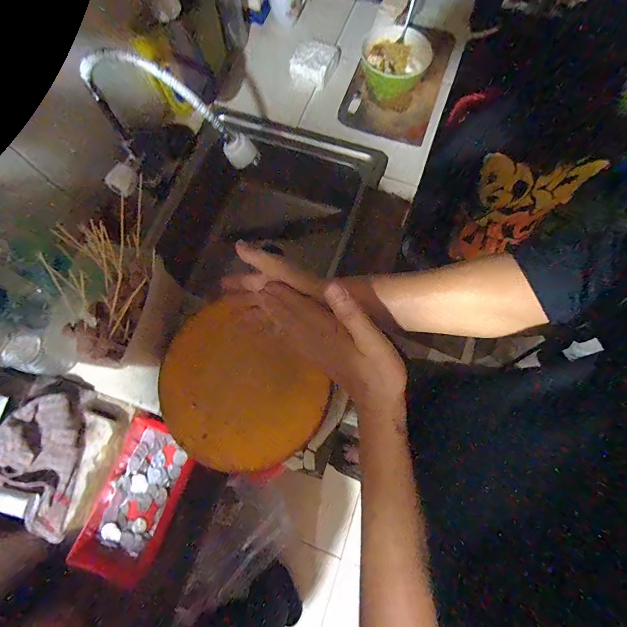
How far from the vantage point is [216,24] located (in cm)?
74.4

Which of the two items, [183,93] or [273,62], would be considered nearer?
[183,93]

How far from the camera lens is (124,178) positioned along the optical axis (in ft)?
1.943

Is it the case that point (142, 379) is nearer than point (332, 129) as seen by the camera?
Yes

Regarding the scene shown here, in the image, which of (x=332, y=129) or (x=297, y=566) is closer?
(x=332, y=129)

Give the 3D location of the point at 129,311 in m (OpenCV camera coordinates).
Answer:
(-0.292, -0.004, 0.530)

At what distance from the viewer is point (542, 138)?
2.212ft

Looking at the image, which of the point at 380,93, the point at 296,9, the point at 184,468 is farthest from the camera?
the point at 296,9

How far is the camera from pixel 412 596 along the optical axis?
0.823 feet

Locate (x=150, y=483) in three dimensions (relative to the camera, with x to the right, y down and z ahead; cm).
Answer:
(-30.1, 31.2, 61.4)

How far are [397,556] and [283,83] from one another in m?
1.029

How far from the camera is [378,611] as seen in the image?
26.2 centimetres

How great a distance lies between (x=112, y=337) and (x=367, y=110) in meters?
0.688

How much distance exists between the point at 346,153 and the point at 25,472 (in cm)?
80.9

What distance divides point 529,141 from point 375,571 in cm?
82.5

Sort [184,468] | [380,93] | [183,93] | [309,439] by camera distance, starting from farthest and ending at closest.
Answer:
[380,93] > [184,468] > [309,439] > [183,93]

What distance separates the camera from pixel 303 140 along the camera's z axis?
747 mm

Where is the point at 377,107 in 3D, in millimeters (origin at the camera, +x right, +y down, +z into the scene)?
(142, -456, 737)

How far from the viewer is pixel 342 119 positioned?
0.748m

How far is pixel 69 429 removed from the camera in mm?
534

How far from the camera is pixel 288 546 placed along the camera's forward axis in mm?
1200

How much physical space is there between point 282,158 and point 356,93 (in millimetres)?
214

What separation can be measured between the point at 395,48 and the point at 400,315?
0.683 m
